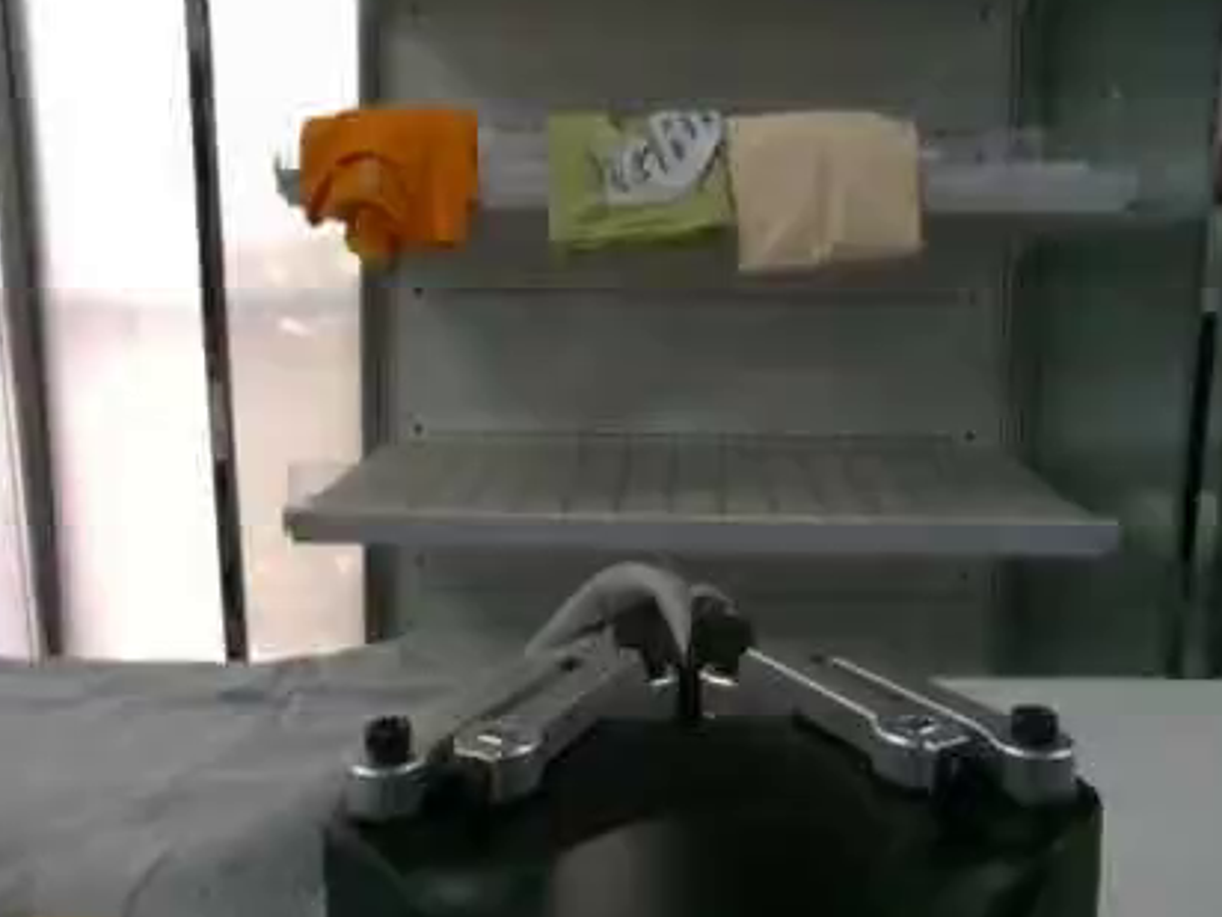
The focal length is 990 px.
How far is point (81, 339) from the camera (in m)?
1.698
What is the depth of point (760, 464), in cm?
126.6
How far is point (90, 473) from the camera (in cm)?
173.5
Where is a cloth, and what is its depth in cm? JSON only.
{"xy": [826, 164], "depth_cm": 99.9}
